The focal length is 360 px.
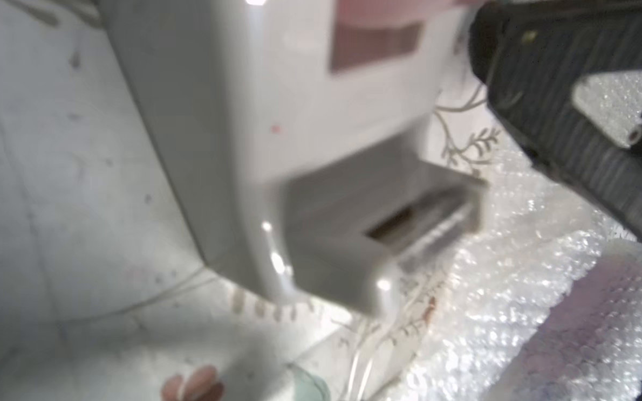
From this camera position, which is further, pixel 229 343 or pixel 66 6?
pixel 229 343

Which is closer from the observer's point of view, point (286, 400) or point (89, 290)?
point (89, 290)

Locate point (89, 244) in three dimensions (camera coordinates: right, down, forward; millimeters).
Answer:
(-40, 7, 67)

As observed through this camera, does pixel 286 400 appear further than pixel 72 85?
Yes

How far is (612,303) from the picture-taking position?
21.7 centimetres

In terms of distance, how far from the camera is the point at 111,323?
71mm

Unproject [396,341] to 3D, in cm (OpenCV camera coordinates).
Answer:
(3.0, 5.2, 13.8)

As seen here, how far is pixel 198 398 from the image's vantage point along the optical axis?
0.284ft

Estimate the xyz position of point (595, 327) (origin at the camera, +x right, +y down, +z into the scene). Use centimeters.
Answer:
(16.2, 7.0, 19.9)

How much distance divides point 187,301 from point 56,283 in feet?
0.077

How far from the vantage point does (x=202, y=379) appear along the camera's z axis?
0.086 metres

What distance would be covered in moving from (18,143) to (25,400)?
0.041 m

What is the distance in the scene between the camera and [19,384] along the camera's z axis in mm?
64

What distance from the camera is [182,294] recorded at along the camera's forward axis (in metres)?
0.079

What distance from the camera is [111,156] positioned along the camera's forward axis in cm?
6.6

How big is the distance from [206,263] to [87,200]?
1.00 inches

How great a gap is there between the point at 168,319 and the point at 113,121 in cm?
3.9

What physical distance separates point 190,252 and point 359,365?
7.6cm

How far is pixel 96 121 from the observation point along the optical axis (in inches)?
2.52

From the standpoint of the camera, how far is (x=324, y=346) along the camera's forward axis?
11.1cm

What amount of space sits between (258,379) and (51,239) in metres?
0.058
